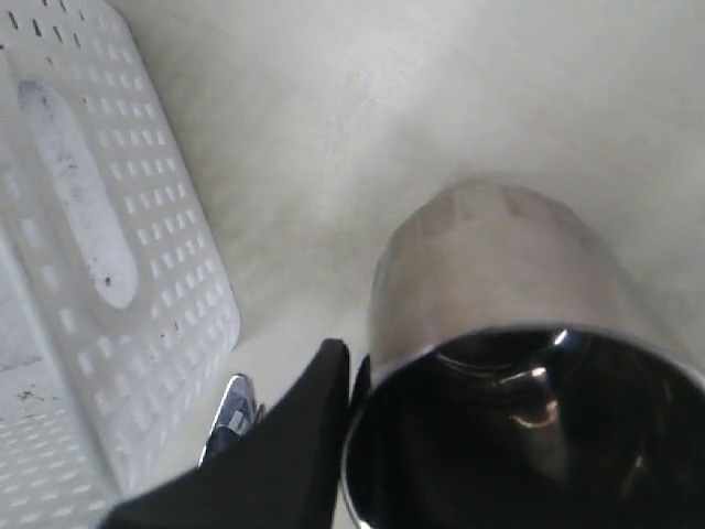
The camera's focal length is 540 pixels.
Let me know how far beyond the surface at (84, 399) the surface at (658, 274) sits along the viewing direction. Measure in cm.
6
distance the surface at (140, 44) and the surface at (326, 75)
Measure in cm.
6
what is distance of the surface at (188, 66) to the camera
Measure in cm.
17
Along the viewing direction, how far away is the surface at (702, 157), in cm?
15
